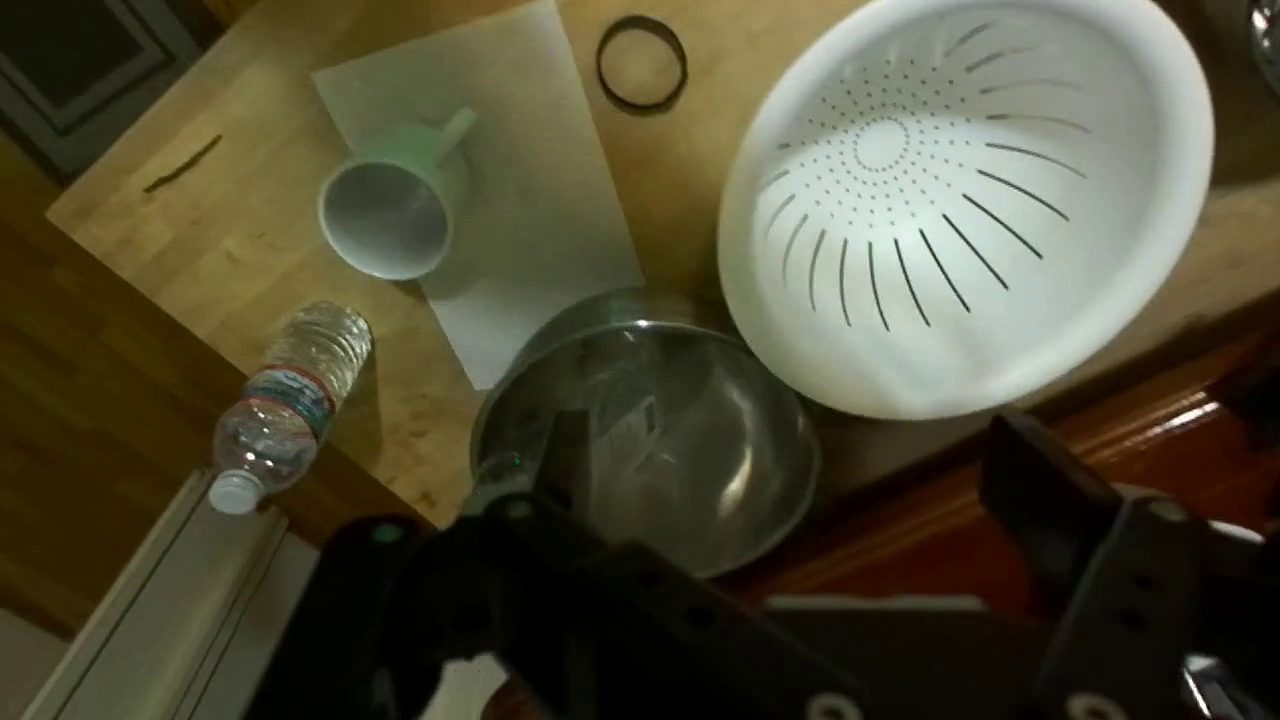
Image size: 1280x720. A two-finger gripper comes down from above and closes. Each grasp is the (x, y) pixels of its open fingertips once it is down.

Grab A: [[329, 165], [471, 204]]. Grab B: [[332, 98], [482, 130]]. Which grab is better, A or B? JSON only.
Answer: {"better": "A", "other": "slips"}

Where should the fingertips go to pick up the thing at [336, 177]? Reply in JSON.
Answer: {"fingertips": [[327, 170], [470, 198]]}

